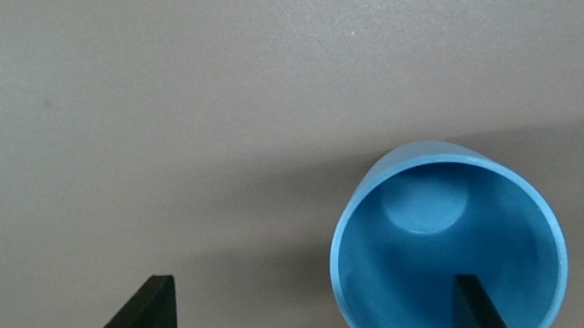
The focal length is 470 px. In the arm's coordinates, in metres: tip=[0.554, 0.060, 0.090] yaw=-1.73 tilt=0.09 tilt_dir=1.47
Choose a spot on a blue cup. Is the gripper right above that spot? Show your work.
Blue cup: at (436, 212)
Going straight down, the gripper lands at: (342, 205)
Offset right in the picture ≈ 0.051 m
Offset up in the picture ≈ -0.004 m
Picture right, in the arm's axes = (cos(yaw), sin(yaw)) = (cos(-1.73), sin(-1.73)) = (-0.159, -0.987)
Picture up, in the arm's axes = (-sin(yaw), cos(yaw)) = (0.987, -0.159)
Move = offset right × picture right + offset up × picture up = 0.051 × (-0.159, -0.987) + (-0.004) × (0.987, -0.159) = (-0.012, -0.050) m
Goal = tip + move = (0.554, 0.060) + (-0.012, -0.050) = (0.542, 0.010) m
Distance to move = √((-0.012)² + (-0.050)²) = 0.051 m
Lined up (within 0.02 m)? 0.051 ≥ 0.02, so no
